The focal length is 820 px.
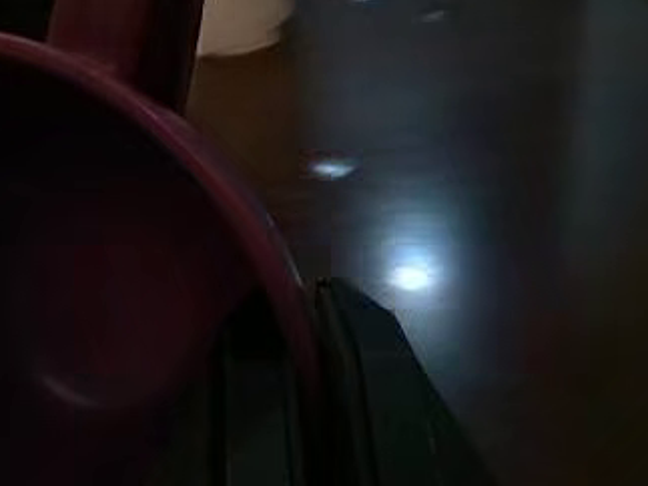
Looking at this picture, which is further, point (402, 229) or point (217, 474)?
point (402, 229)

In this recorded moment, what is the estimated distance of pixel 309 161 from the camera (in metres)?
0.439

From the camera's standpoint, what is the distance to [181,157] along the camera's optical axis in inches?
3.29

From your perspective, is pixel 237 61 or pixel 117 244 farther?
pixel 237 61

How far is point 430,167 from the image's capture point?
1.351 feet

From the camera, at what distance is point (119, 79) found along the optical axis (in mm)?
86

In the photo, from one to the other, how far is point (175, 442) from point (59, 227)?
0.064 meters

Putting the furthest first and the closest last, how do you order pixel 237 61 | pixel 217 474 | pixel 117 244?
pixel 237 61, pixel 117 244, pixel 217 474

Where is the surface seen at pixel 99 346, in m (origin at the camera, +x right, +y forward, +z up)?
(-0.039, 0.138, -0.018)

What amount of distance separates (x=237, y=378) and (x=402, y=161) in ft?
1.145

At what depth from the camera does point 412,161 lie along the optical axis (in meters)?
0.421

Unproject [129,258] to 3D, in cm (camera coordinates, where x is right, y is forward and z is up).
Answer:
(-3.2, 13.2, -0.2)

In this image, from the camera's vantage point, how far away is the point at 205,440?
0.075 metres

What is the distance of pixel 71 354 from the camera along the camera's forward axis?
0.138 m

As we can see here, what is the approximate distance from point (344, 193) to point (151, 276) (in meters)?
0.273

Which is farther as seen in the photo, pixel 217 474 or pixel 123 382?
pixel 123 382

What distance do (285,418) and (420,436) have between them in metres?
0.012

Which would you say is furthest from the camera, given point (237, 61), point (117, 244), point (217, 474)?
point (237, 61)

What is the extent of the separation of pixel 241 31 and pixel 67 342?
496mm

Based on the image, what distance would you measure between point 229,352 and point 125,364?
0.197 ft

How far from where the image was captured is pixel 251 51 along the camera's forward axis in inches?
24.11

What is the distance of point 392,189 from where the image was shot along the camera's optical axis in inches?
15.62

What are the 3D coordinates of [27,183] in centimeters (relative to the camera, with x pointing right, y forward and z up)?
(-4.6, 12.2, 0.9)
